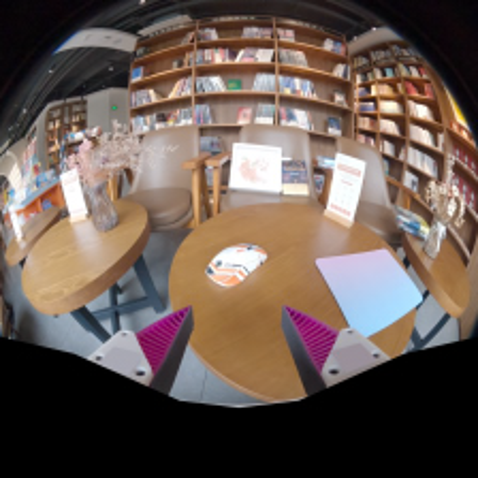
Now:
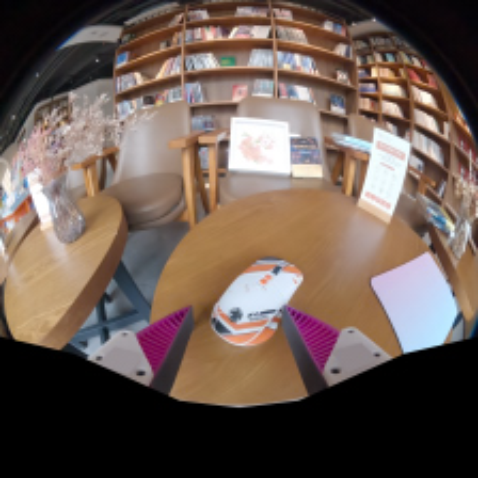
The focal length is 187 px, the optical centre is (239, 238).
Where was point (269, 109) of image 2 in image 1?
[266, 136]
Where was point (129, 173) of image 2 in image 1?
[144, 186]
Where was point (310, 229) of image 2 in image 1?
[278, 228]
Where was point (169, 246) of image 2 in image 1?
[176, 251]
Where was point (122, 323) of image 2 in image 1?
[132, 308]
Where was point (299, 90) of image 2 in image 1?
[298, 114]
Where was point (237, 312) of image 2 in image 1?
[220, 262]
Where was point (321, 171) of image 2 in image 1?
[306, 189]
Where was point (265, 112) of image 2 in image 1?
[262, 138]
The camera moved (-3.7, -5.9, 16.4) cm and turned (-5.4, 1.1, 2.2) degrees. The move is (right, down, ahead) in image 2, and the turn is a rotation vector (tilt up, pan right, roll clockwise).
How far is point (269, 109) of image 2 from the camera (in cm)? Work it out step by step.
Match in image 1: (266, 136)
Lens distortion: too large to triangulate
Depth by eye: about 78.4 cm
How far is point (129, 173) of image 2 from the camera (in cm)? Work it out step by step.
Match in image 1: (144, 186)
Lens distortion: too large to triangulate
Depth by eye: about 88.3 cm
